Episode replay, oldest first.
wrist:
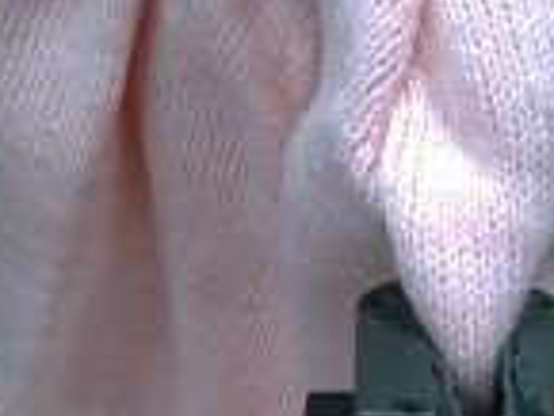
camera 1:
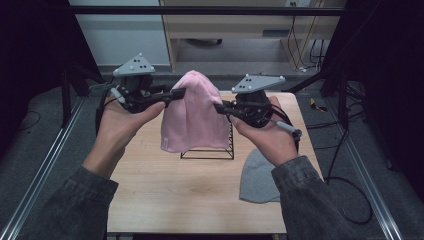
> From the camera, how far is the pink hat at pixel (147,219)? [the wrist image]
About 6.8 inches.
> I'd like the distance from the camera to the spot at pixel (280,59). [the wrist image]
About 5.3 inches.
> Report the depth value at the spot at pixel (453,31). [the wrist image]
About 3.5 inches.
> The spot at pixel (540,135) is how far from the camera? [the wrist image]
About 3.5 inches.
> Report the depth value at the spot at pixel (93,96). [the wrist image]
About 6.1 inches.
